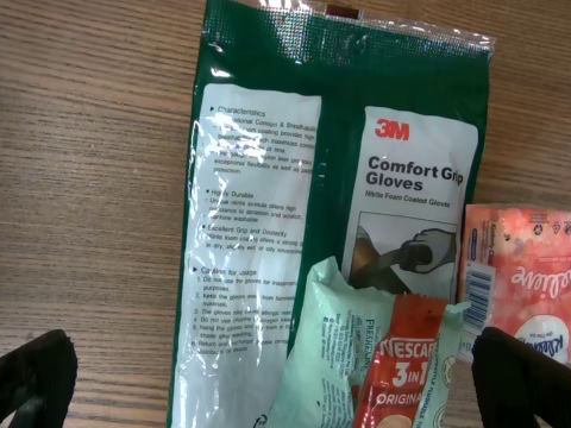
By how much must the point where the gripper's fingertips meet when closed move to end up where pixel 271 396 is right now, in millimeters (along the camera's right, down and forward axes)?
(-3, 48, 78)

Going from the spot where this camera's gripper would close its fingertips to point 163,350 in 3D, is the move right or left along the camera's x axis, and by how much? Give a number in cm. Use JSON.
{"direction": "left", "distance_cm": 5.3}

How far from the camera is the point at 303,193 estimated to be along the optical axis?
6.65 inches

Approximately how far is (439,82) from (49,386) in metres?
0.188

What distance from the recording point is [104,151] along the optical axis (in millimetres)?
167

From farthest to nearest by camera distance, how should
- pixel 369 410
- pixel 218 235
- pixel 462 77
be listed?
pixel 462 77
pixel 218 235
pixel 369 410

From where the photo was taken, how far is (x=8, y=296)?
0.165 metres

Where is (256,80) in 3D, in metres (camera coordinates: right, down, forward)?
(-0.013, -0.058, 0.166)

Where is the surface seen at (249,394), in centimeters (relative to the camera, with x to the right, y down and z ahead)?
(-1.6, 8.0, 17.0)

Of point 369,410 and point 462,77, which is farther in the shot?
point 462,77

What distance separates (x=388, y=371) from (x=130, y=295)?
0.376ft

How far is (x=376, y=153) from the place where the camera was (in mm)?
171

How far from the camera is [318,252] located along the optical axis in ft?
0.567

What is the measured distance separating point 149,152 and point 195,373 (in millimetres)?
98

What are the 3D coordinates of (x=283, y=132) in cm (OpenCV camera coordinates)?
(-0.1, -3.5, 16.5)

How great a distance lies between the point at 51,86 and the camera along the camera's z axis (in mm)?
162

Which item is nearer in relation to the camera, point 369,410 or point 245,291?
point 369,410

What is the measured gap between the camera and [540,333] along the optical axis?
0.570 ft

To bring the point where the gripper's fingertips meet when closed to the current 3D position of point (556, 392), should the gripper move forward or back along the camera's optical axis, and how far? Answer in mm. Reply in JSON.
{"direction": "back", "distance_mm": 26}

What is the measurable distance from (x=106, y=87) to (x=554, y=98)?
218 millimetres

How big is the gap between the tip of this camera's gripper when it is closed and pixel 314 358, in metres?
0.055

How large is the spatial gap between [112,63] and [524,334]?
216 millimetres

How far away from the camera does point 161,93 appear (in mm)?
169

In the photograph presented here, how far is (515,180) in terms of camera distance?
0.198m

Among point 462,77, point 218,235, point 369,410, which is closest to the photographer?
point 369,410

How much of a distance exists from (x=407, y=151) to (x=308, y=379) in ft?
0.346

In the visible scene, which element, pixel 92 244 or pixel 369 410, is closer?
pixel 369 410
